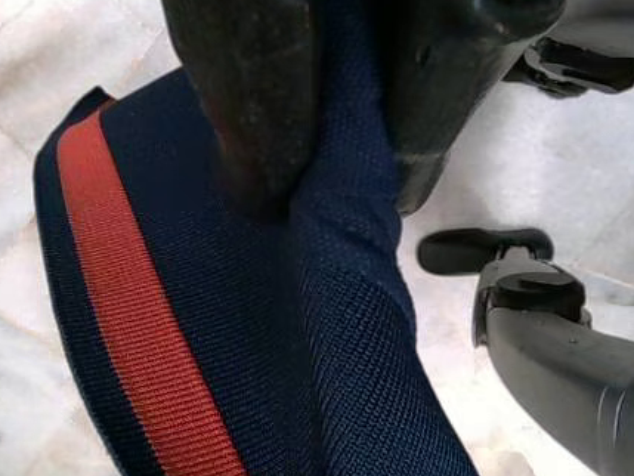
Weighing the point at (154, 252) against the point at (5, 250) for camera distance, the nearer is the point at (154, 252).
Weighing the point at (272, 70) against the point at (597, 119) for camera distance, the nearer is the point at (272, 70).
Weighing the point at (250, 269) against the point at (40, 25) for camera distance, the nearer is the point at (250, 269).
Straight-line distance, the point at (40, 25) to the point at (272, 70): 90.0 cm.
